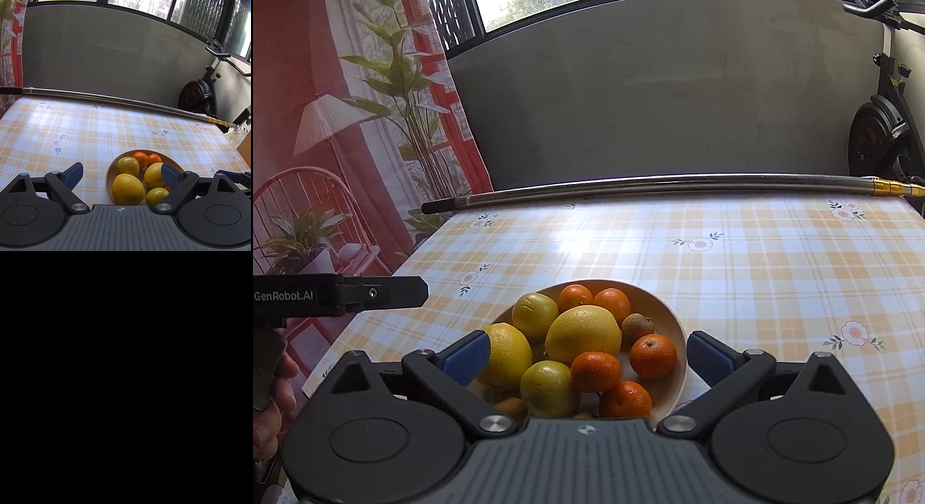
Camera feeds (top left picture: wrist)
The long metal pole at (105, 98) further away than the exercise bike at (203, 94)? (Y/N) N
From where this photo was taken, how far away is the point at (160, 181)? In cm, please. about 25.3 cm
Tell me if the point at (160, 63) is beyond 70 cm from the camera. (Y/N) Y
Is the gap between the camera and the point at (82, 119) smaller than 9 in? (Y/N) N
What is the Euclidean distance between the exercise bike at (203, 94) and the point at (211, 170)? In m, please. about 1.035 m
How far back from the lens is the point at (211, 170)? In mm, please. about 379 mm
